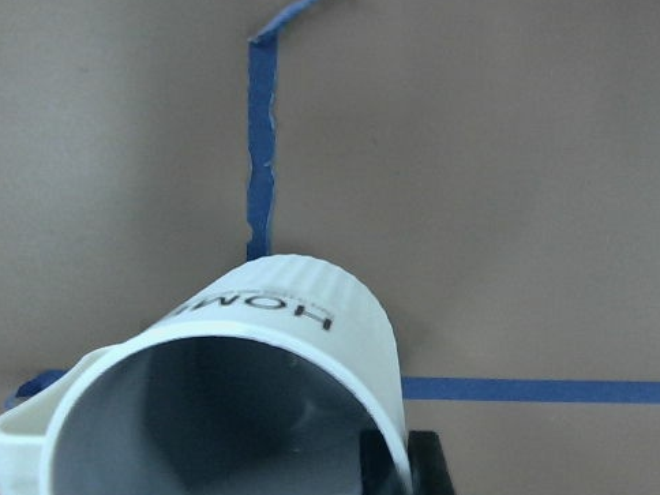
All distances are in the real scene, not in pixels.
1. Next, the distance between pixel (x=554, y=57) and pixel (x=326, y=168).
Straight line: 8.7 cm.
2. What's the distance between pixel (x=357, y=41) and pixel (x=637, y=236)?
Estimated: 12.5 cm.
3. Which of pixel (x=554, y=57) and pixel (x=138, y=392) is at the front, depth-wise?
Pixel (x=138, y=392), it seems.
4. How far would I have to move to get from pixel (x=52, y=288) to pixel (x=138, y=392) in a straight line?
Looks like 7.8 cm.
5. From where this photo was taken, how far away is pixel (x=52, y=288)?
It's 23.7 cm away.
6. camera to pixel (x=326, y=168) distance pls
Depth: 22.5 cm.
